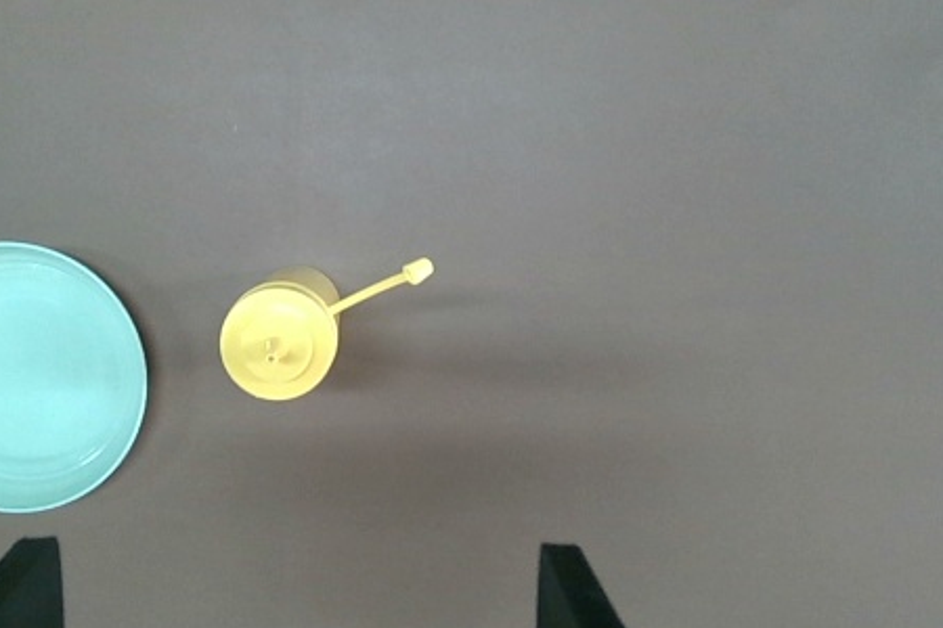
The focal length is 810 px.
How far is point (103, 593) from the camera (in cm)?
62.0
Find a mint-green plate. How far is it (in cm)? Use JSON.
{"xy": [9, 350], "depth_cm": 60.0}
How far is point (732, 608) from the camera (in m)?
0.608
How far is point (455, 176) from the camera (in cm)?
58.7
